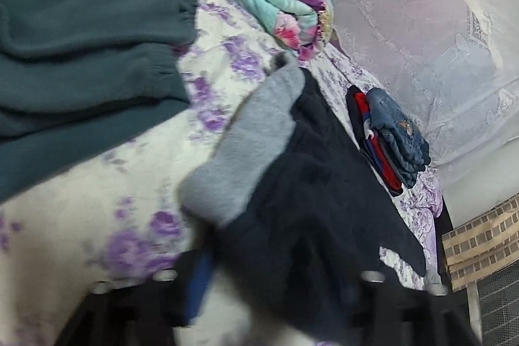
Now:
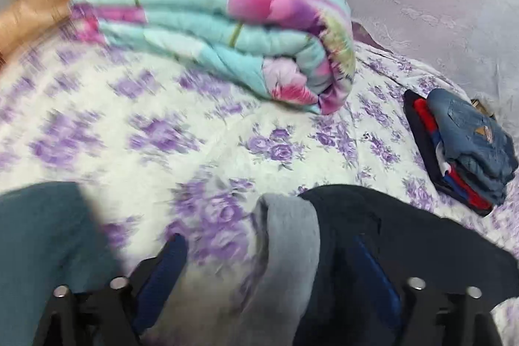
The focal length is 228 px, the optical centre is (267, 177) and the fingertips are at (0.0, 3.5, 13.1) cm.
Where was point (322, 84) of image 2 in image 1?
[306, 40]
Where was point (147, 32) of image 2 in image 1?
out of view
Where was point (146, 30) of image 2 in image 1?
out of view
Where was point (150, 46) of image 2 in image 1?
out of view
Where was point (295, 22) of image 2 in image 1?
out of view
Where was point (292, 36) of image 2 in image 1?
[302, 5]
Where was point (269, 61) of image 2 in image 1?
[282, 12]
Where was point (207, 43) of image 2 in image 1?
out of view
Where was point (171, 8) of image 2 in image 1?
out of view
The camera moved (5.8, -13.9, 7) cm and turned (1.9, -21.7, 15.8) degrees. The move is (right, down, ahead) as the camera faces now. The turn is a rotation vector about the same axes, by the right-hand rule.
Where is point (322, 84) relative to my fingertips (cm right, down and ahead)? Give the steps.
In image 1: (306, 40)
Lens distortion: too large to triangulate
Depth by eye ≈ 21.7 cm
Right of the camera ≈ 5.7 cm
Down from the camera ≈ -9.6 cm
From the fingertips = (right, down, depth) − fingertips = (5.7, -9.6, 21.7) − (0.0, 3.5, 13.1) = (5.7, -13.1, 8.6) cm
Would the fingertips close on that exact spot? no
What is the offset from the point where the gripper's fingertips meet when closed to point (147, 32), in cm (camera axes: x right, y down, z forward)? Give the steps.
In image 1: out of view, so can't triangulate
Depth by eye ≈ 20.0 cm
Right of the camera ≈ -14.2 cm
Down from the camera ≈ -17.0 cm
From the fingertips = (right, down, depth) − fingertips = (-14.2, -17.0, 20.0) − (0.0, 3.5, 13.1) = (-14.2, -20.5, 6.9) cm
Would the fingertips close on that exact spot? no
